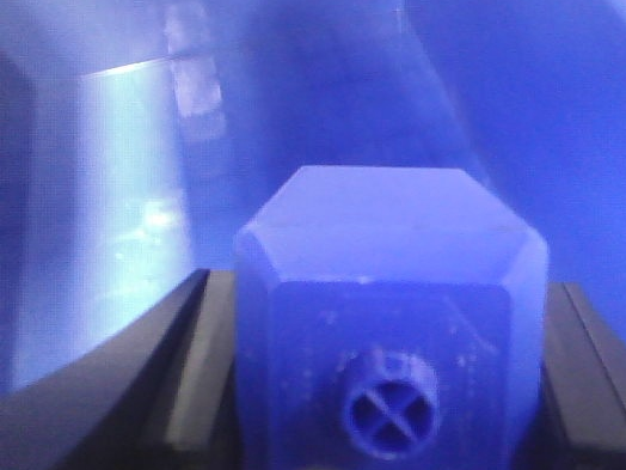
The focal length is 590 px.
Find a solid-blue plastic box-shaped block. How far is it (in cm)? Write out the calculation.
Position in the image: (391, 281)
Edge pixels: (238, 332), (542, 335)
Span in pixels = √((542 - 238)² + (335 - 332)²) = 304 px
Physical span ≈ 4.2 cm
Depth = focal length · physical span / span in pixels = 590 · 4.2 / 304 = 8.2 cm
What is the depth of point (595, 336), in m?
0.094
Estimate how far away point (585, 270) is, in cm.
28.6
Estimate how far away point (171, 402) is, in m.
0.081
